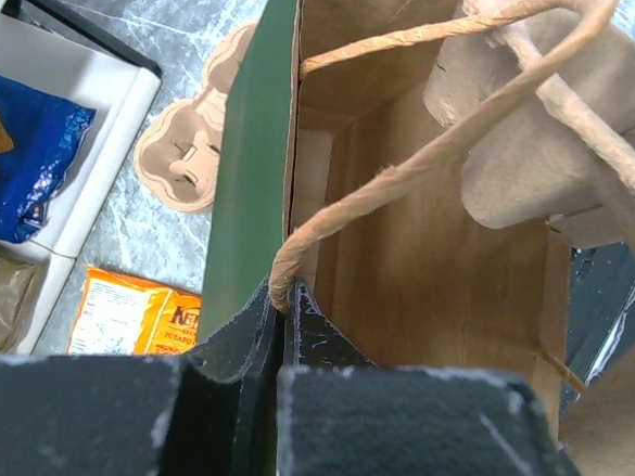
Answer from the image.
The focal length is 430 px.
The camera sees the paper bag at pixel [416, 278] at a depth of 24 cm.
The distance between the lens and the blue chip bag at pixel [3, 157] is 44 cm.
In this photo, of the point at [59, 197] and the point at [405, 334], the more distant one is the point at [59, 197].
